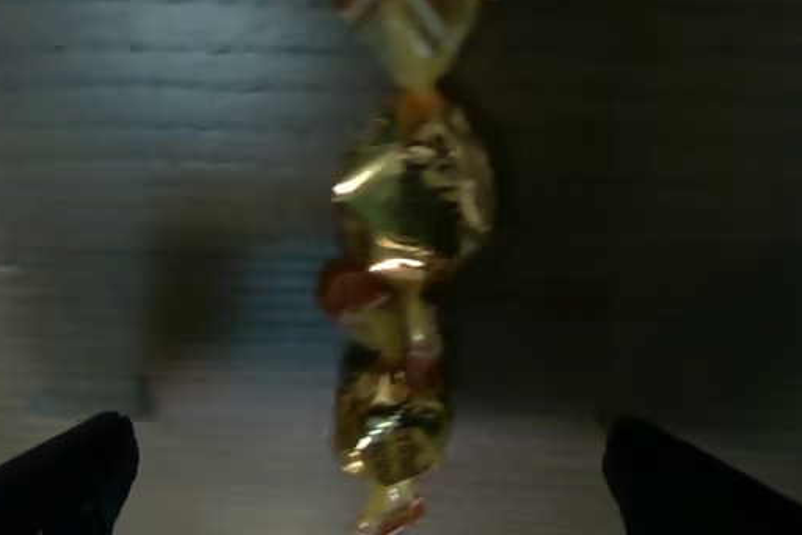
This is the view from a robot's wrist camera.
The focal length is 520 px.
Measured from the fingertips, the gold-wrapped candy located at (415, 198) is 2 in away.
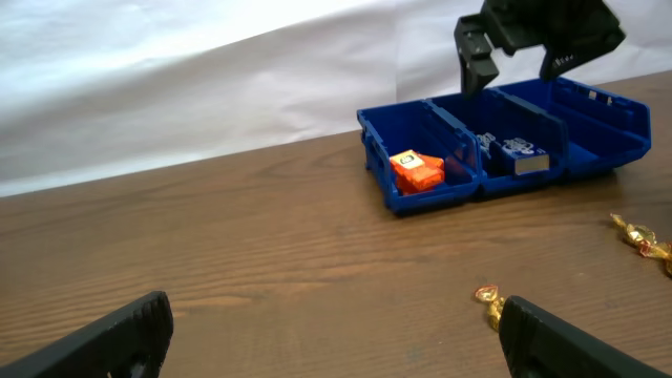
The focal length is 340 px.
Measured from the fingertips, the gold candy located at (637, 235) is 14 in away.
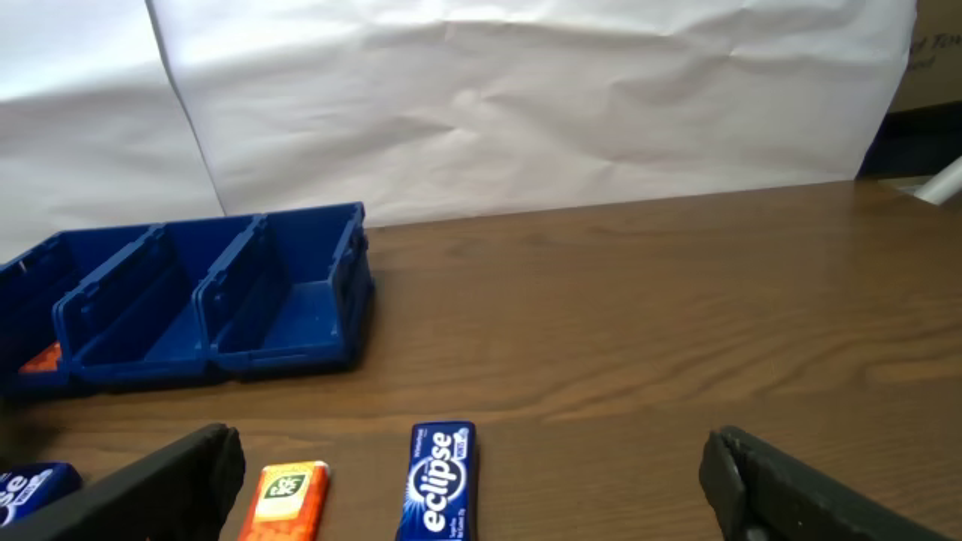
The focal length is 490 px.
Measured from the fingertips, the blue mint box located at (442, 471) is 7 in away.
